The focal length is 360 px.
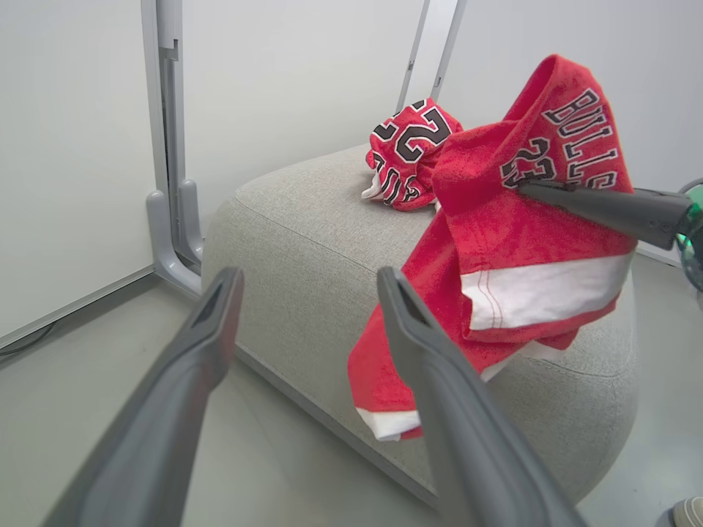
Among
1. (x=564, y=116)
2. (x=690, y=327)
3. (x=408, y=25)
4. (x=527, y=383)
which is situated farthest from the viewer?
(x=408, y=25)

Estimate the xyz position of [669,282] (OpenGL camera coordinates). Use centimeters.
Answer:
(105.2, -6.1, -123.5)

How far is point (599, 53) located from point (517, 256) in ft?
3.913

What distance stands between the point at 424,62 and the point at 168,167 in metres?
1.082

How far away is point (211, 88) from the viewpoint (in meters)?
0.662

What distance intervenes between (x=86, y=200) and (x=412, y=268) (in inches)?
22.30

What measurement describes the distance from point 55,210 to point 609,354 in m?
0.730

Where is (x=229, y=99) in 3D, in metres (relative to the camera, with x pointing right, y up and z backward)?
(-0.254, 0.343, -0.714)

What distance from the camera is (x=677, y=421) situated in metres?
0.753

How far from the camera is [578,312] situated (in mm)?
215

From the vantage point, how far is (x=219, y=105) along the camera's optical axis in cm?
69.7

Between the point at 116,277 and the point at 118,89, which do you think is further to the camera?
the point at 116,277

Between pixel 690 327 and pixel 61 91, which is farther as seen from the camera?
pixel 690 327

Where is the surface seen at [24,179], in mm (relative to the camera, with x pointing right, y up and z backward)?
(-458, 118, -449)

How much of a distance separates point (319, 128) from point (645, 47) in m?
0.923

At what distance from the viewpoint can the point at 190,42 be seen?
0.584m

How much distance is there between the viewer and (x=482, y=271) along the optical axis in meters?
0.221

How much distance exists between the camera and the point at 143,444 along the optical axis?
5.5 centimetres

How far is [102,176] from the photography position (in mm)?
548

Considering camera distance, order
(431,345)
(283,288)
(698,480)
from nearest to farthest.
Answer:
(431,345), (283,288), (698,480)

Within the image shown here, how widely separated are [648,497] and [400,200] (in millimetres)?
643

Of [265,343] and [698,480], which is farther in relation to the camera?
[698,480]

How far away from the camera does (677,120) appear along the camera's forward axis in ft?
3.331
